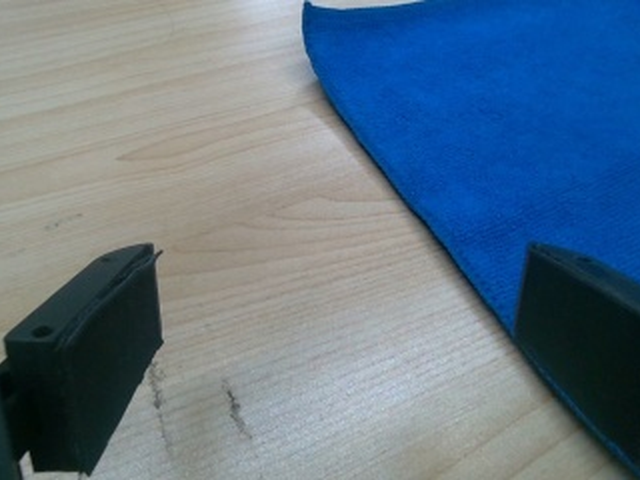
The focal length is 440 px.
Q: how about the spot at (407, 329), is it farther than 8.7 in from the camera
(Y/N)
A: N.
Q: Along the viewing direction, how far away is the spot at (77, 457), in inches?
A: About 2.5 in.
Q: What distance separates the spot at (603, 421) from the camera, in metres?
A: About 0.080 m.
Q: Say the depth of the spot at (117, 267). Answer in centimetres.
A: About 8.2 cm.
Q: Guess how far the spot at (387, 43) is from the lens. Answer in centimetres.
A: About 24.6 cm.
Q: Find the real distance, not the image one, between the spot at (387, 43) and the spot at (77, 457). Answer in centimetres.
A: About 24.4 cm.
